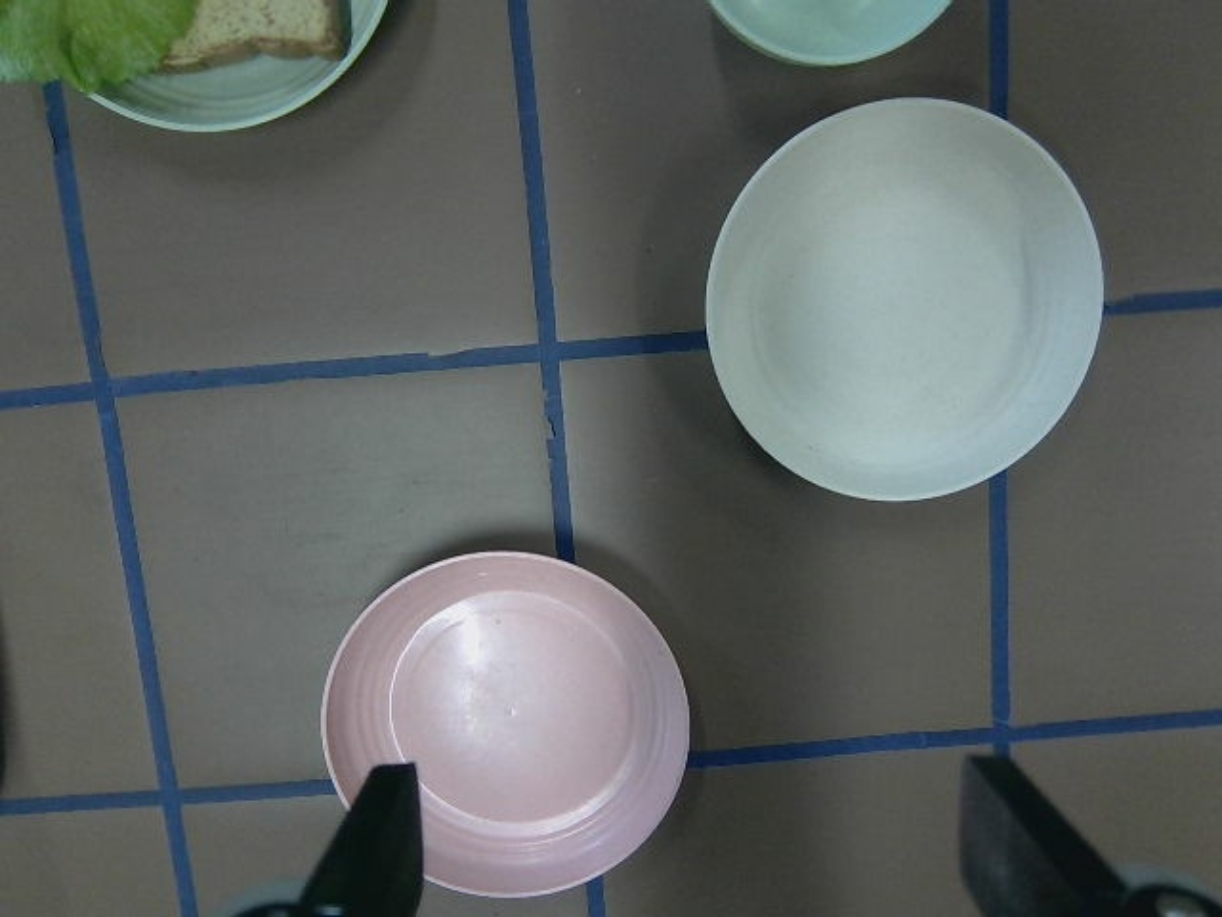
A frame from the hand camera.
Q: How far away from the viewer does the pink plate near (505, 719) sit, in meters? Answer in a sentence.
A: From where the picture was taken, the pink plate near (505, 719) is about 0.512 m away.
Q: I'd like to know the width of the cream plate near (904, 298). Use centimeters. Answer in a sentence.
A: From the image, the width of the cream plate near (904, 298) is estimated at 20.1 cm.
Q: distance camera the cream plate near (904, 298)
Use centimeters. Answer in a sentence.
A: From the viewpoint of this photo, the cream plate near (904, 298) is 47.1 cm away.
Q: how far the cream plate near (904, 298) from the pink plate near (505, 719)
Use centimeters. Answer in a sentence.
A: Measured in 3D, the distance from the cream plate near (904, 298) to the pink plate near (505, 719) is 32.3 cm.
